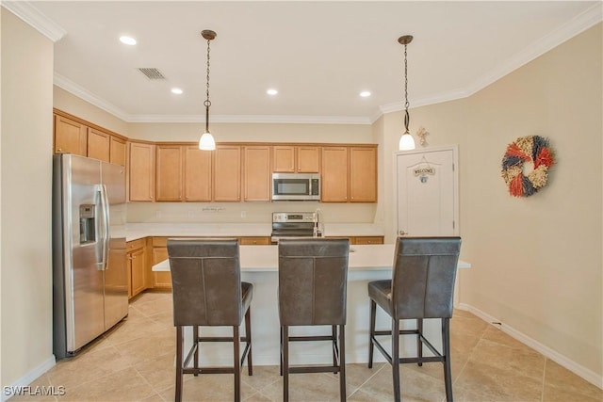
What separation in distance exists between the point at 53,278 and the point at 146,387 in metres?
1.21

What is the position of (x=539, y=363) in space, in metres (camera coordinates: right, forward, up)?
(2.00, 2.44, -1.37)

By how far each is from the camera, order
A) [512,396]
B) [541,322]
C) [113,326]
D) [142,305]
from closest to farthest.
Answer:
[512,396], [541,322], [113,326], [142,305]

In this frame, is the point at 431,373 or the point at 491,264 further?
the point at 491,264

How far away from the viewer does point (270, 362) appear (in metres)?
2.41

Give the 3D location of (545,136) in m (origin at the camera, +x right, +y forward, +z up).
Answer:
(2.17, 2.59, 0.58)

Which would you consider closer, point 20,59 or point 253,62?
point 20,59

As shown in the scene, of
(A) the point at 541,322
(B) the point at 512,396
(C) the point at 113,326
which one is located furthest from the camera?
(C) the point at 113,326

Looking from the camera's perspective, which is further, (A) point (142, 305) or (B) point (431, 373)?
(A) point (142, 305)

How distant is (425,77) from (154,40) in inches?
110

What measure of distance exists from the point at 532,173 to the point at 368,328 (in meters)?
2.03

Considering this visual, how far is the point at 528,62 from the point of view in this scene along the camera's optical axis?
109 inches

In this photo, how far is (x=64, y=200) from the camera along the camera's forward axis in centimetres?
242

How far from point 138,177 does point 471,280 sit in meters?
4.86

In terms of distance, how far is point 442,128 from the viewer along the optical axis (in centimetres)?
381

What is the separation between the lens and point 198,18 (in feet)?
7.34

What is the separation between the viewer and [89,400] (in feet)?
6.64

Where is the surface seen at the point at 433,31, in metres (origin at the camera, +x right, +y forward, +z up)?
(1.11, 2.43, 1.42)

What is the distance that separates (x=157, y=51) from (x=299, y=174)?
2513 mm

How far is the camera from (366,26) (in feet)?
7.71

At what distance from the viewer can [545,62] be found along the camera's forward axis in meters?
2.59

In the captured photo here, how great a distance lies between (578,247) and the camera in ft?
7.59

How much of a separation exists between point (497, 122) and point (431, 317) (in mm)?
2403
